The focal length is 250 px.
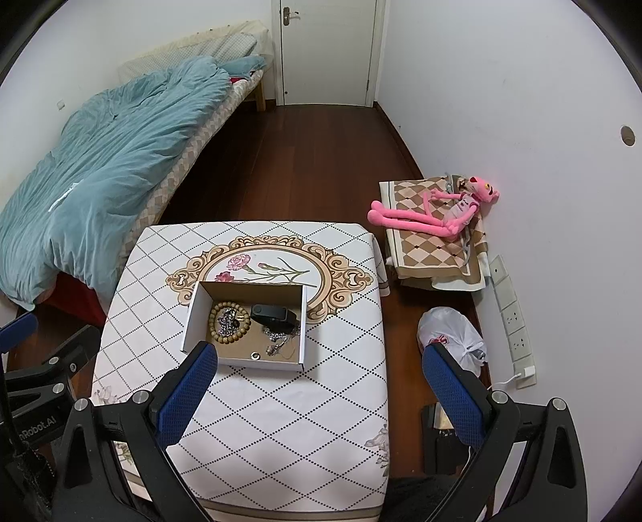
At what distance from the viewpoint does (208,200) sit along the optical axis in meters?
1.233

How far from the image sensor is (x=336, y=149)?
152.4cm

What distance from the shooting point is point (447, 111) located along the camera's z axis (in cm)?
85.9

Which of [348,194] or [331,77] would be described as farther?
[331,77]

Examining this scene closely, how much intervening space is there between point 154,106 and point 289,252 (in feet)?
4.071

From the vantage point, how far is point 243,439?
30.4cm

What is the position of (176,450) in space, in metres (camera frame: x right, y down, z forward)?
(-0.235, 0.292, 0.278)

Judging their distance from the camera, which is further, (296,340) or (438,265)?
(438,265)

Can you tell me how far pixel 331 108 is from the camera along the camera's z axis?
1.964 meters

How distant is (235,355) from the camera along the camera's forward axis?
0.375m

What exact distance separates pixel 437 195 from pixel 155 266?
37.69 inches

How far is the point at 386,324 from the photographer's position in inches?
34.40

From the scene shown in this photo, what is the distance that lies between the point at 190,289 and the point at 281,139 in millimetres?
1527

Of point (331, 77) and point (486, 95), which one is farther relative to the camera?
point (331, 77)

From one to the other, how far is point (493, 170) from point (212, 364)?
945 mm

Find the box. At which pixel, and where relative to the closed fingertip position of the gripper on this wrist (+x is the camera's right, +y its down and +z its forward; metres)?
[245,361], offset (-0.105, 0.088, 0.192)

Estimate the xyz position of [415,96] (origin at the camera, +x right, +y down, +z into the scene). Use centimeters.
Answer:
(58.9, -108.2, 114.7)

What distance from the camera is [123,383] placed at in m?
0.324
